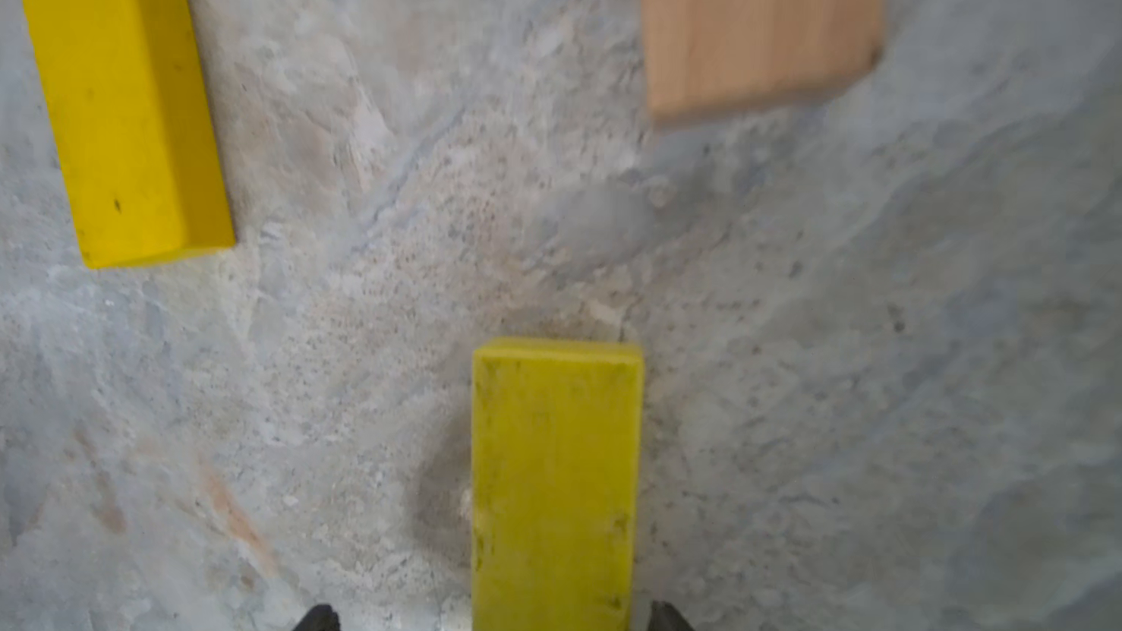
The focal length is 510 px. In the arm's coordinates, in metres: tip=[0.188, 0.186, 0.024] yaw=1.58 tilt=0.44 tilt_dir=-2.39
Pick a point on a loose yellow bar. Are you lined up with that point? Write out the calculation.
Loose yellow bar: pixel (556, 522)
Going straight down, the gripper lands at: (488, 626)
Error right in the image ≈ 0.012 m
Error up in the image ≈ 0.021 m
Image right, in the arm's axes = (cos(yaw), sin(yaw)) = (cos(1.58), sin(1.58)) = (-0.009, 1.000)
Image up, in the arm's axes = (-sin(yaw), cos(yaw)) = (-1.000, -0.009)
Move = error right * image right + error up * image up = 0.012 * (-0.009, 1.000) + 0.021 * (-1.000, -0.009) = (-0.021, 0.012) m
Target = tip + move = (0.188, 0.186) + (-0.021, 0.012) = (0.167, 0.198) m
Distance to move = sqrt((-0.021)^2 + 0.012^2) = 0.024 m
Lined up (within 0.02 m)? 0.024 >= 0.02, so no
